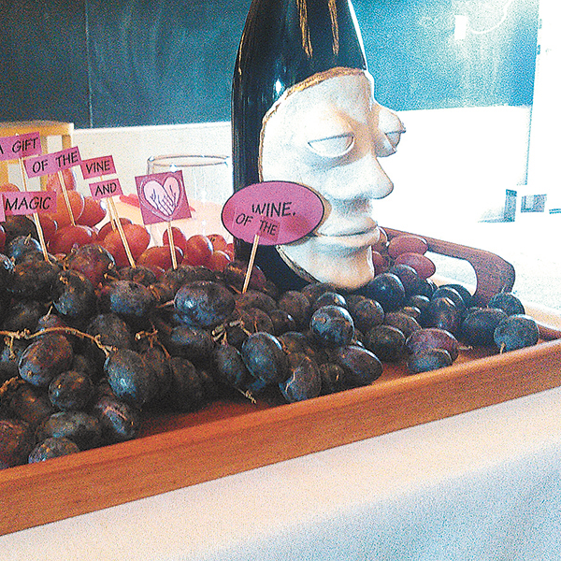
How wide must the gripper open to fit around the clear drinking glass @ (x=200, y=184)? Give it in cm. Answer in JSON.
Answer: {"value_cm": 6.8}
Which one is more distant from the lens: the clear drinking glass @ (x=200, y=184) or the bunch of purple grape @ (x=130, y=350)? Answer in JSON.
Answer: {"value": "clear drinking glass"}
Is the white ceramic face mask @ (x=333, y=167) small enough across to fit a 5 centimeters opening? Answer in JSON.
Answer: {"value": false}
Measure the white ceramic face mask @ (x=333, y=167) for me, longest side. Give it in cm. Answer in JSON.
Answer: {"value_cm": 13.0}
